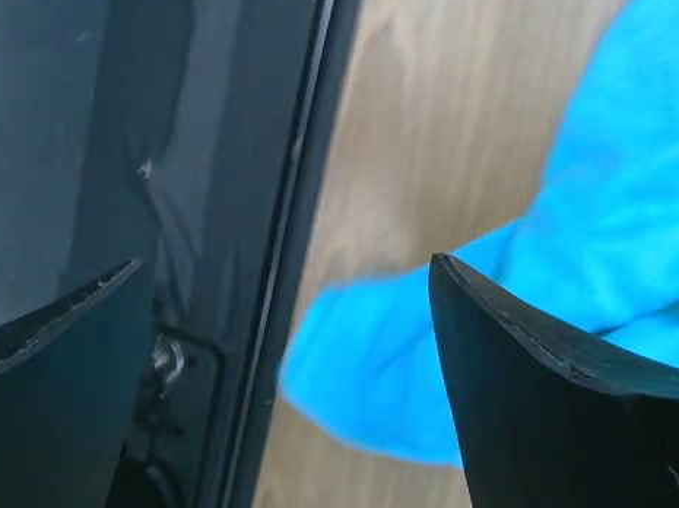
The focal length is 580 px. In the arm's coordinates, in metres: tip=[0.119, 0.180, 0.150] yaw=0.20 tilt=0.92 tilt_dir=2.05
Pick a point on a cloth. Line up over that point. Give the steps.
Cloth: pixel (643, 244)
Where the gripper would land: (393, 237)
Gap right in the image ≈ 0.100 m
Gap up in the image ≈ 0.000 m
Image right, in the arm's axes = (cos(yaw), sin(yaw)) = (cos(0.20), sin(0.20)) = (0.980, 0.199)
Image up, in the arm's axes = (-sin(yaw), cos(yaw)) = (-0.199, 0.980)
Move = gap right × image right + gap up × image up = 0.100 × (0.980, 0.199) + 0.000 × (-0.199, 0.980) = (0.098, 0.020) m
Target = tip + move = (0.119, 0.180) + (0.098, 0.020) = (0.217, 0.200) m
Length of the move = √(0.098² + 0.020²) = 0.100 m
Already lined up (within 0.02 m)? 0.100 ≥ 0.02, so no
